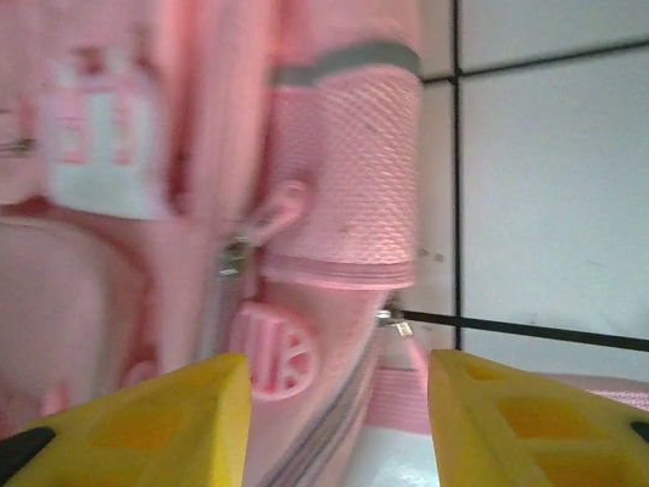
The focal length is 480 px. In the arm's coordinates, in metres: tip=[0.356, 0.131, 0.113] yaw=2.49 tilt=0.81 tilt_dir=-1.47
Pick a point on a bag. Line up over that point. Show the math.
Bag: at (186, 94)
Going straight down, the gripper lands at: (507, 309)
Error right in the picture ~ -0.109 m
Error up in the picture ~ 0.090 m
Picture right, in the arm's axes = (cos(yaw), sin(yaw)) = (cos(2.49), sin(2.49)) = (-0.795, 0.606)
Picture up, in the arm's axes = (-sin(yaw), cos(yaw)) = (-0.606, -0.795)
Move = error right * picture right + error up * picture up = -0.109 * (-0.795, 0.606) + 0.090 * (-0.606, -0.795) = (0.032, -0.138) m
Goal = tip + move = (0.356, 0.131) + (0.032, -0.138) = (0.388, -0.007) m
Distance to move = sqrt(0.032**2 + (-0.138)**2) = 0.142 m
Already lined up (within 0.02 m)? 0.142 >= 0.02, so no
